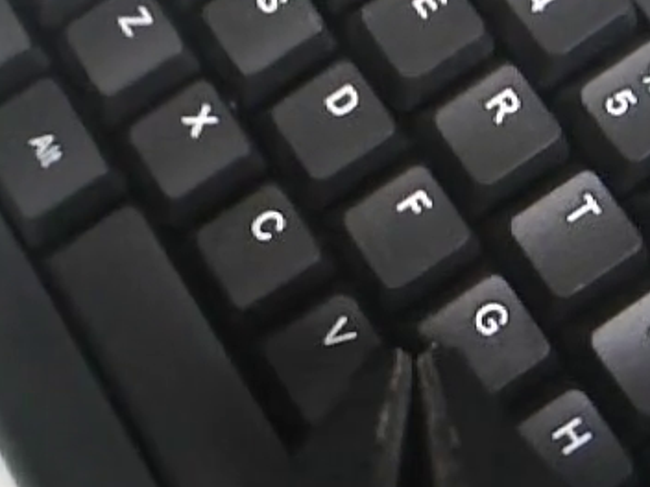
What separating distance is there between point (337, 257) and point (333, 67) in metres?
0.028

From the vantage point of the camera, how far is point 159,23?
13.9cm

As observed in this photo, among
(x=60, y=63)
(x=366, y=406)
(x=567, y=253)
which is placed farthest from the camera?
(x=60, y=63)

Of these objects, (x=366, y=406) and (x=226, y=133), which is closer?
(x=366, y=406)

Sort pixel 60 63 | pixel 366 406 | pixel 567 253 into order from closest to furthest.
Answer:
pixel 366 406
pixel 567 253
pixel 60 63

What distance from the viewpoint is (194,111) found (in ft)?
0.447

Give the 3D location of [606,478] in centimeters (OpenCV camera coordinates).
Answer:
(3.7, 3.1, 11.9)

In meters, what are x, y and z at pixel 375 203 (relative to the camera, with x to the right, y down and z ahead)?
(0.007, -0.006, 0.130)

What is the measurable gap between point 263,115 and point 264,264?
22mm

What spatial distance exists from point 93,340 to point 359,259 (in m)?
0.041

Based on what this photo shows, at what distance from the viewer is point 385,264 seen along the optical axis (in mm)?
128

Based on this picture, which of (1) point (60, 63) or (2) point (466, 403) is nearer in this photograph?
(2) point (466, 403)

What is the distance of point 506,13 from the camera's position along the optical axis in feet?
0.428

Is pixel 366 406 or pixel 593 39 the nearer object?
pixel 366 406

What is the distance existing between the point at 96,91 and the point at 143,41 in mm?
10

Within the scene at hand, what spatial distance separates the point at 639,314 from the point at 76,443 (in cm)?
8.3

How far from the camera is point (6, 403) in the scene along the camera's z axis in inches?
5.61

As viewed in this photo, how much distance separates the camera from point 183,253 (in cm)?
13.6

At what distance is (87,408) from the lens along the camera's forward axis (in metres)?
0.138

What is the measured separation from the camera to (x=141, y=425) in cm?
13.4

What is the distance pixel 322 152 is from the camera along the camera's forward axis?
13.2cm

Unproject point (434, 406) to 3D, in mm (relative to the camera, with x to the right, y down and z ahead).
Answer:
(12, 18, 98)
